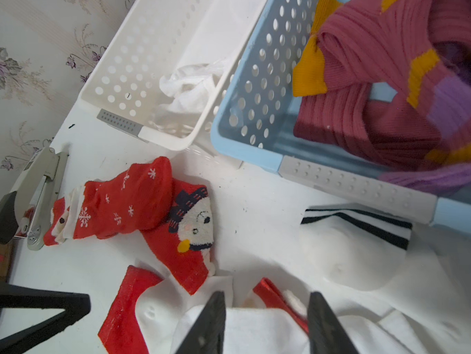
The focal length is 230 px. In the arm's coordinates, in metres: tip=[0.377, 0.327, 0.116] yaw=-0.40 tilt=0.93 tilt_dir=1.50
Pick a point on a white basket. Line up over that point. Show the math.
White basket: pixel (189, 22)
Going straight down, the gripper lands at: (316, 292)
Error right in the image ≈ -0.164 m
Error up in the image ≈ 0.350 m
Image right, in the arm's axes = (cos(yaw), sin(yaw)) = (cos(-0.40), sin(-0.40)) = (0.921, -0.389)
Image up, in the arm's axes = (-sin(yaw), cos(yaw)) = (0.389, 0.921)
Move = error right × image right + error up × image up = -0.164 × (0.921, -0.389) + 0.350 × (0.389, 0.921) = (-0.015, 0.386) m
New position = tip + move = (0.377, 0.327) + (-0.015, 0.386) = (0.362, 0.713) m
Distance to move = √((-0.015)² + 0.386²) = 0.386 m
Lined up already (within 0.02 m)? 0.386 ≥ 0.02, so no
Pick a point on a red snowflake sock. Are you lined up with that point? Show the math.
Red snowflake sock: pixel (180, 241)
Going straight down, the gripper lands at: (316, 292)
Error right in the image ≈ -0.115 m
Error up in the image ≈ 0.037 m
Image right, in the arm's axes = (cos(yaw), sin(yaw)) = (cos(-0.40), sin(-0.40)) = (0.921, -0.389)
Image up, in the arm's axes = (-sin(yaw), cos(yaw)) = (0.389, 0.921)
Move = error right × image right + error up × image up = -0.115 × (0.921, -0.389) + 0.037 × (0.389, 0.921) = (-0.092, 0.079) m
New position = tip + move = (0.377, 0.327) + (-0.092, 0.079) = (0.285, 0.406) m
Distance to move = √((-0.092)² + 0.079²) = 0.121 m
Lined up (within 0.02 m)? 0.121 ≥ 0.02, so no
